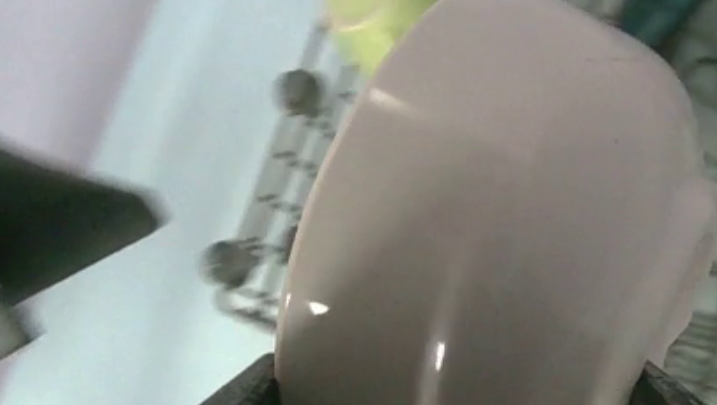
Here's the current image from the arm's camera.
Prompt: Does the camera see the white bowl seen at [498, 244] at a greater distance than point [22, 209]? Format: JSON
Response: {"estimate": false}

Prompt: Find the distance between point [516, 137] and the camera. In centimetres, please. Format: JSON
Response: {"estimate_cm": 11}

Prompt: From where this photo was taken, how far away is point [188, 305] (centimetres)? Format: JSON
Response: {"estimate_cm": 64}

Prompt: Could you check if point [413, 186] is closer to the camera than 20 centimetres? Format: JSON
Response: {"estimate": true}

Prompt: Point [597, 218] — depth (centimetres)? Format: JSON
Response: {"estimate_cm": 12}

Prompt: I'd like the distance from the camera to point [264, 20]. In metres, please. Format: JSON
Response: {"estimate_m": 0.71}

